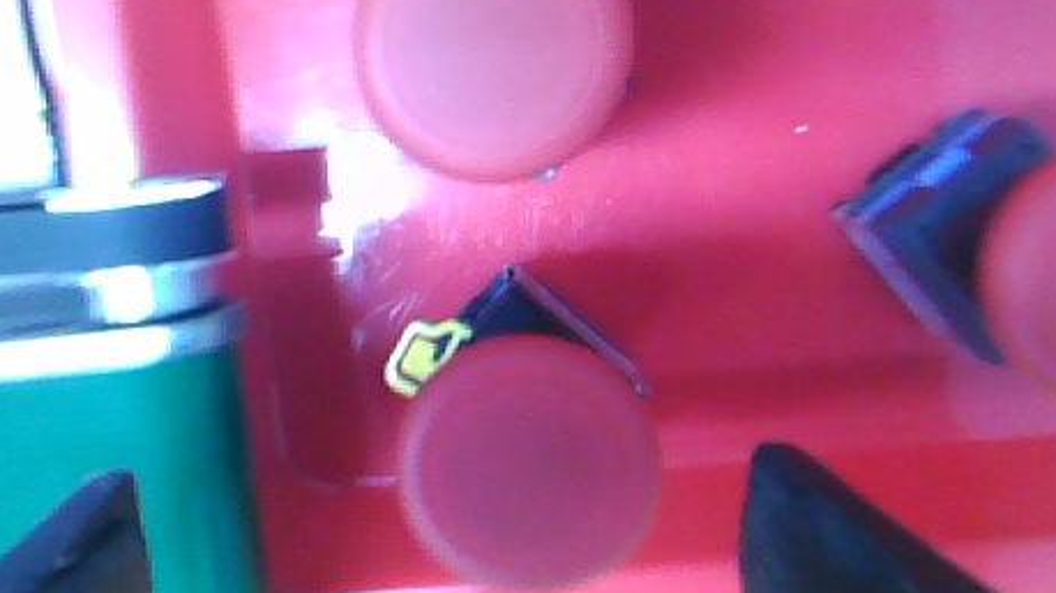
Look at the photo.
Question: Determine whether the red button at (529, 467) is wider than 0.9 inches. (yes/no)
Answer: yes

